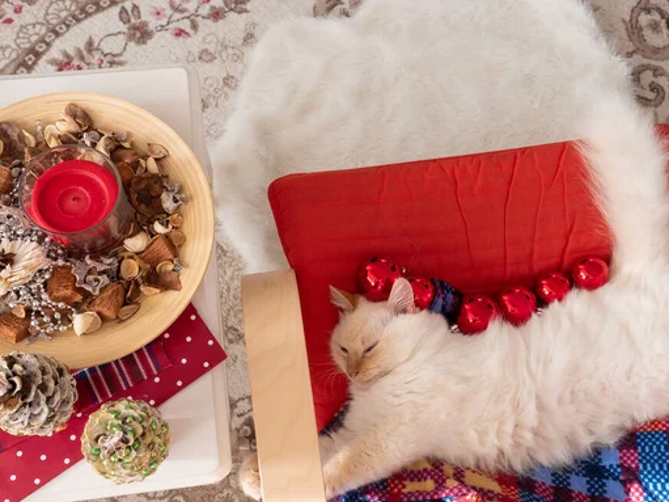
how wide would u say the glass candle holder is Answer: 0.099 meters
What's the red candle seen at (73,197)'s width? Answer: 0.096 meters
What width must the gripper clear to close on the pine cone seen at (126,441)? Answer: 0.089 meters
